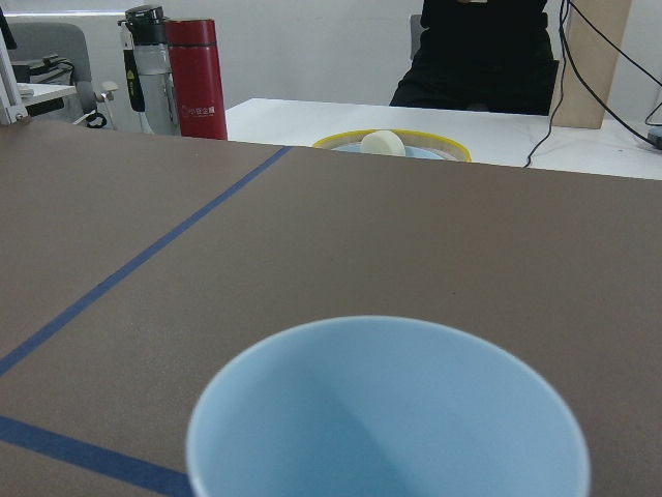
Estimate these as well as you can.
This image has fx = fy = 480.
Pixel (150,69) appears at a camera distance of twenty-seven inches.
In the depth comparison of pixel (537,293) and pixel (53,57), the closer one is pixel (537,293).
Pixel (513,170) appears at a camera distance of eighteen inches.
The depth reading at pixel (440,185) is seventeen inches.
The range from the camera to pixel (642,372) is nine inches.
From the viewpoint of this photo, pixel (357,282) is twelve inches away.
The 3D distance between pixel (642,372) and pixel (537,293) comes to three inches.
